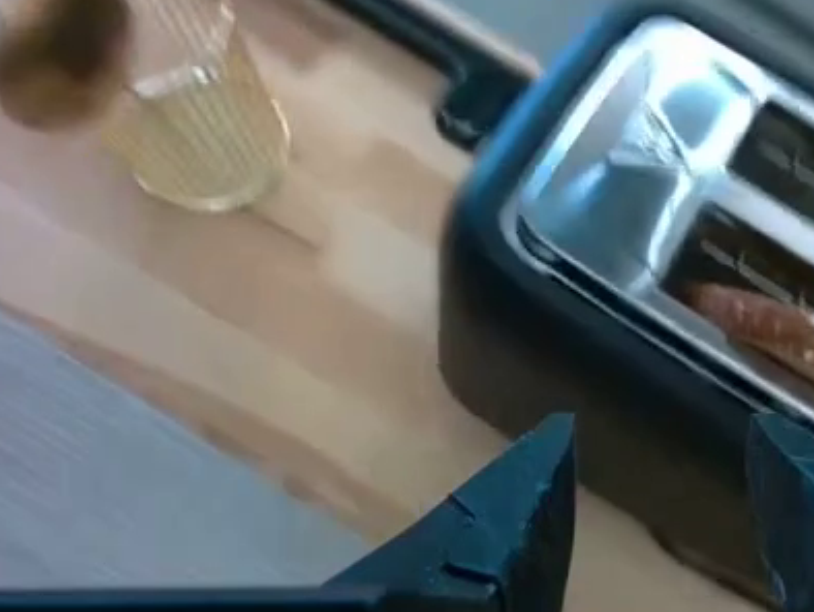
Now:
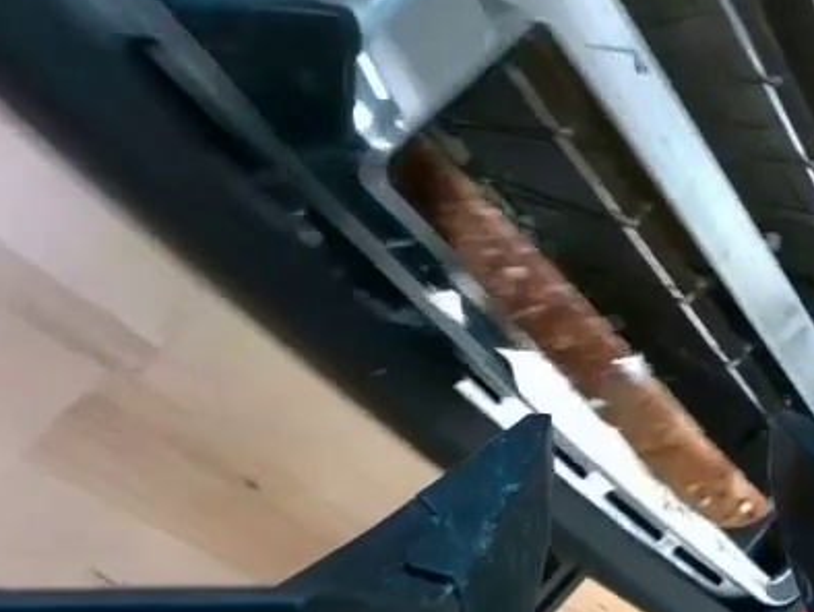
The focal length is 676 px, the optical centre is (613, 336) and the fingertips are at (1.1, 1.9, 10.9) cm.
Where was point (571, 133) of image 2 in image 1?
[743, 259]
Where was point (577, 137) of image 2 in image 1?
[748, 260]
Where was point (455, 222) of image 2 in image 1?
[704, 304]
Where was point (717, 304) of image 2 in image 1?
out of view
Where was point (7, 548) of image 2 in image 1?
out of view
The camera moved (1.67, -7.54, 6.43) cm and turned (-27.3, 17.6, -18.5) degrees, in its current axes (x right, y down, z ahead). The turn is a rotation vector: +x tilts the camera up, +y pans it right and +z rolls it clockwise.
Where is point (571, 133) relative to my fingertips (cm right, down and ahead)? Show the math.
In image 1: (743, 259)
Lens distortion: small
Without the rotation = (743, 259) rotated by (27.3, -17.6, 18.5) degrees = (617, -86)
Parallax in y = -86 − 133 = -219 px
Pixels from centre = -86 − 336 = -422 px
Depth = (focal length × move down − pixels from centre × move ahead) ÷ parallax = (676 × (-7.54) − (-422) × 6.43) ÷ (-219) = (-5097.04 − (-2713.46)) ÷ (-219) = -2383.58 ÷ (-219) = 10.9 cm
Right of the camera = (x − centre x) × depth ÷ focal length = (571 − 613) × 10.9 ÷ 676 = -0.7 cm
Down from the camera = (y − centre y) × depth ÷ focal length = (133 − 336) × 10.9 ÷ 676 = -3.3 cm
Offset = (right, down, depth) − fingertips = (-0.7, -3.3, 10.9) − (1.1, 1.9, 10.9) = (-1.8, -5.2, 0.0) cm
Between the fingers? no
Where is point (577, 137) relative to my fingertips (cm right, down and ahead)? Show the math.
In image 1: (748, 260)
Lens distortion: small
Without the rotation = (748, 260) rotated by (27.3, -17.6, 18.5) degrees = (621, -82)
Parallax in y = -82 − 137 = -219 px
Pixels from centre = -82 − 336 = -418 px
Depth = (focal length × move down − pixels from centre × move ahead) ÷ parallax = (676 × (-7.54) − (-418) × 6.43) ÷ (-219) = (-5097.04 − (-2687.74)) ÷ (-219) = -2409.3 ÷ (-219) = 11.0 cm
Right of the camera = (x − centre x) × depth ÷ focal length = (577 − 613) × 11.0 ÷ 676 = -0.6 cm
Down from the camera = (y − centre y) × depth ÷ focal length = (137 − 336) × 11.0 ÷ 676 = -3.2 cm
Offset = (right, down, depth) − fingertips = (-0.6, -3.2, 11.0) − (1.1, 1.9, 10.9) = (-1.7, -5.1, 0.1) cm
Between the fingers? no
